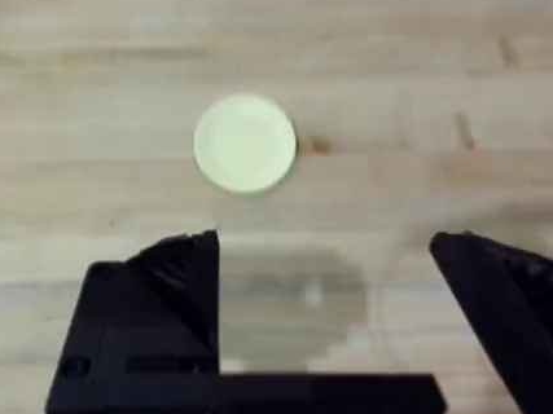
The range from the camera to the pale cream plate at <244, 144> is 54.0 cm.
The surface at <361, 83> appears at a camera distance of 56.9 cm.
The z-distance from the camera to the surface at <422, 154> is 56.3 cm.
Measured from the camera, the surface at <298, 44> is 56.8 cm away.
The surface at <126, 27> appears at a camera distance of 54.9 cm.
